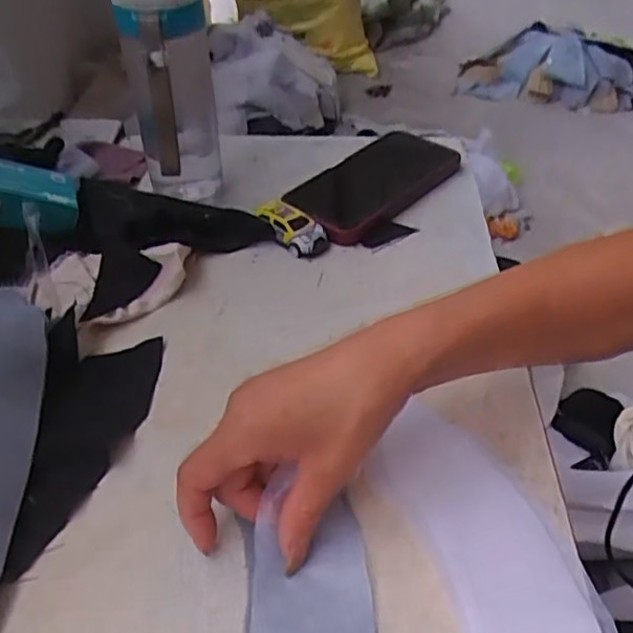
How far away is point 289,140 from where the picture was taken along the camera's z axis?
2.073 feet

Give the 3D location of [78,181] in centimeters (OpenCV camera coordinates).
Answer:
(-20.1, -11.4, 54.5)

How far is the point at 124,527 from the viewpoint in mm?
333

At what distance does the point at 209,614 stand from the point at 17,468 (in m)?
0.125

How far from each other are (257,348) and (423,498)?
151 millimetres

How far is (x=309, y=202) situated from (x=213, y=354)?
0.211 metres

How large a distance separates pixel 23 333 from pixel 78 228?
5.25 inches

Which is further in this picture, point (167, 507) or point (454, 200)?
point (454, 200)

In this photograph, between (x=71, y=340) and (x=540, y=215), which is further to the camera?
(x=540, y=215)

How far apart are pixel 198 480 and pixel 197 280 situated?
206mm

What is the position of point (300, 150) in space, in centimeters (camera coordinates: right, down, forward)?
(-1.6, -15.9, 62.0)

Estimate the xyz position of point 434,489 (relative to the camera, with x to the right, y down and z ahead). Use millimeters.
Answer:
(62, 92, 342)

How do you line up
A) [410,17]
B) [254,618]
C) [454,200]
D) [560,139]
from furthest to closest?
[410,17] > [560,139] > [454,200] > [254,618]

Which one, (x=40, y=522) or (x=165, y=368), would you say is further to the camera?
(x=165, y=368)

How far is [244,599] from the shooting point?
1.003 ft

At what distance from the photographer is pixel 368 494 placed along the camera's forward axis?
1.110ft

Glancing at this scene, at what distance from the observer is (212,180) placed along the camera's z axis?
563 millimetres

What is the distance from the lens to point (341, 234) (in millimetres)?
500

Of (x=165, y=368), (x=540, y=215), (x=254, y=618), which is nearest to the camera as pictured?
(x=254, y=618)

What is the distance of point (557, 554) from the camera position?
0.319 meters

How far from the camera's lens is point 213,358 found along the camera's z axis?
424 mm

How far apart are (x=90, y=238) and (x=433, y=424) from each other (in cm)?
28.6

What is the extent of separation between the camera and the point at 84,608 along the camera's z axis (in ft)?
0.994
